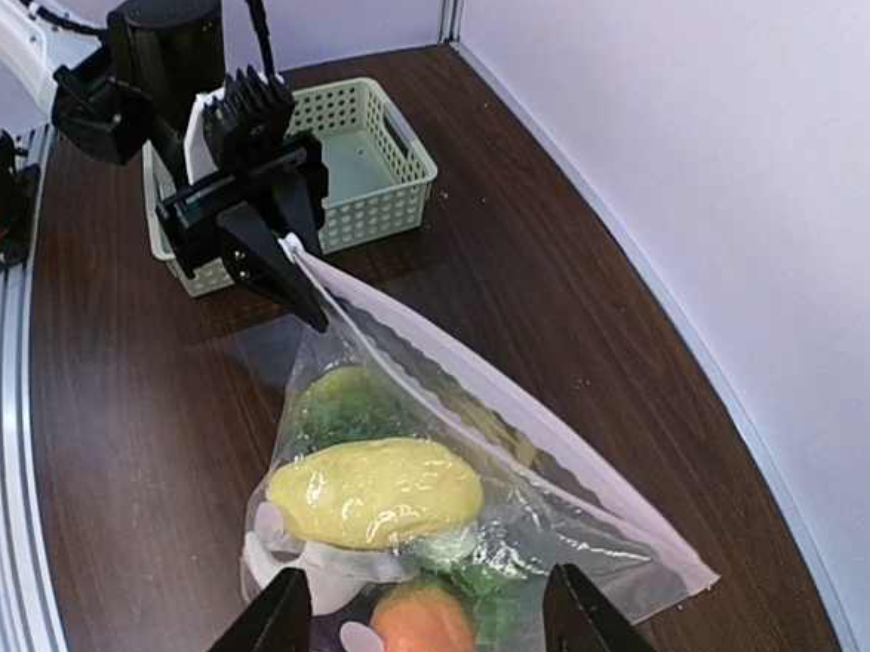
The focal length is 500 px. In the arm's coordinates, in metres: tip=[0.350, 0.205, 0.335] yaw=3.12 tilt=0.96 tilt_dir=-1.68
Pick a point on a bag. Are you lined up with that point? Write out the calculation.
Bag: pixel (424, 491)
Where the gripper would land if it went straight down: (383, 598)
Error right in the picture: about 0.015 m
Error up in the picture: about 0.055 m
Picture right, in the arm's axes = (cos(yaw), sin(yaw)) = (cos(3.12), sin(3.12)) = (-1.000, 0.022)
Picture up, in the arm's axes = (-sin(yaw), cos(yaw)) = (-0.022, -1.000)
Move = error right * picture right + error up * picture up = 0.015 * (-1.000, 0.022) + 0.055 * (-0.022, -1.000) = (-0.016, -0.055) m
Goal = tip + move = (0.350, 0.205) + (-0.016, -0.055) = (0.334, 0.150) m
Distance to move = sqrt((-0.016)^2 + (-0.055)^2) = 0.057 m
Lined up (within 0.02 m)? 0.057 >= 0.02, so no
